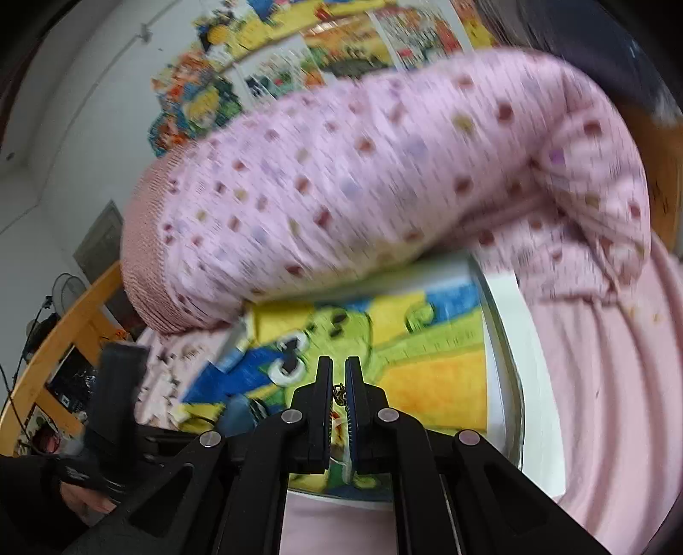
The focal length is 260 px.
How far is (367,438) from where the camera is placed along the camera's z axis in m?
0.073

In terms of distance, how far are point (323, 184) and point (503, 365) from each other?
23.2 centimetres

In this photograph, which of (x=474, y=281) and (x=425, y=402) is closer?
(x=425, y=402)

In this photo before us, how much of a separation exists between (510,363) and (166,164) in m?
0.674

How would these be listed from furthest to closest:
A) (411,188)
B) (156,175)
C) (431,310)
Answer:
(156,175)
(431,310)
(411,188)

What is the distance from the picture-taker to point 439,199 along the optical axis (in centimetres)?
20.1

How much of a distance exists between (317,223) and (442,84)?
0.184 metres

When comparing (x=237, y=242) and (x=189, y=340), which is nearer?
(x=237, y=242)

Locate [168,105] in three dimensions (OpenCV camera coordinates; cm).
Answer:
(-72.1, -82.2, 71.9)

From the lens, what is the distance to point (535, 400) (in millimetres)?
159

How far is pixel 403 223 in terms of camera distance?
224 millimetres

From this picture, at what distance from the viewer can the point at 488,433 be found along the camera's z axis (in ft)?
0.527

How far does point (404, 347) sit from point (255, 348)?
221 millimetres

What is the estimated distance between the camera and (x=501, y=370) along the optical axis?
0.187 m

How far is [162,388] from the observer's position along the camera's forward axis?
0.386m

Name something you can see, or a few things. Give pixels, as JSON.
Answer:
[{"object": "tray", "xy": [504, 325]}, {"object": "wooden bed rail", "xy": [56, 342]}]

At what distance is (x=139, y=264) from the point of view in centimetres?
40.1

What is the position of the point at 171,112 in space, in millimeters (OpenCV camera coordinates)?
(-708, -793, 740)
